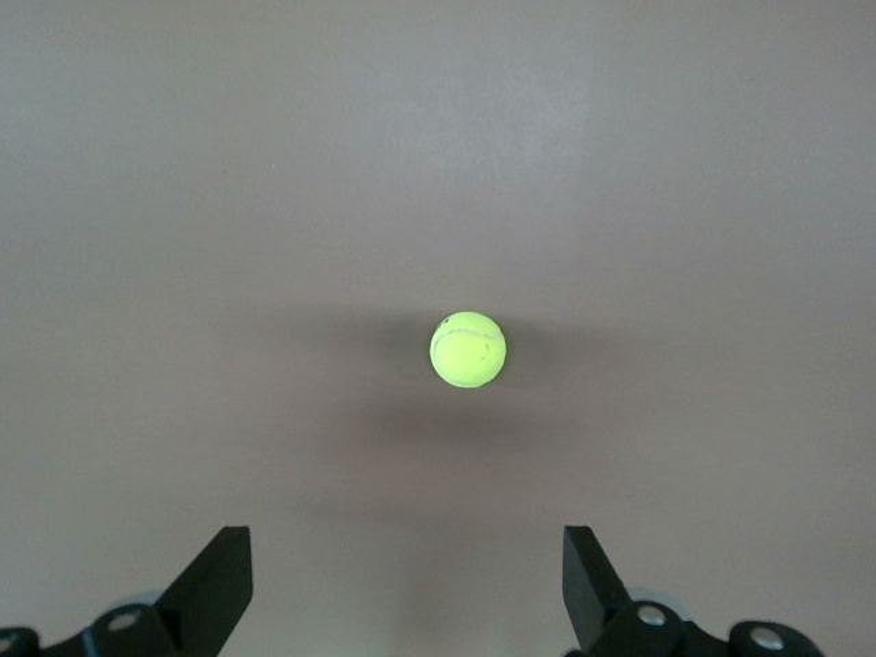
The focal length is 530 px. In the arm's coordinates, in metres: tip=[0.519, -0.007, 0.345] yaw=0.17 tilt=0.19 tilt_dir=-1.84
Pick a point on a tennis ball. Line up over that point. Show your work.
Tennis ball: at (467, 349)
Going straight down, the gripper lands at: (458, 316)
Offset right in the picture ≈ 0.008 m
Offset up in the picture ≈ -0.026 m
Picture right, in the arm's axes = (cos(yaw), sin(yaw)) = (cos(0.17), sin(0.17)) = (0.986, 0.169)
Picture up, in the arm's axes = (-sin(yaw), cos(yaw)) = (-0.169, 0.986)
Move = offset right · picture right + offset up · picture up = 0.008 · (0.986, 0.169) + (-0.026) · (-0.169, 0.986) = (0.012, -0.024) m
Goal = tip + move = (0.519, -0.007) + (0.012, -0.024) = (0.531, -0.031) m
Length of the move = √(0.012² + (-0.024)²) = 0.027 m
Already lined up (within 0.02 m)? 0.027 ≥ 0.02, so no
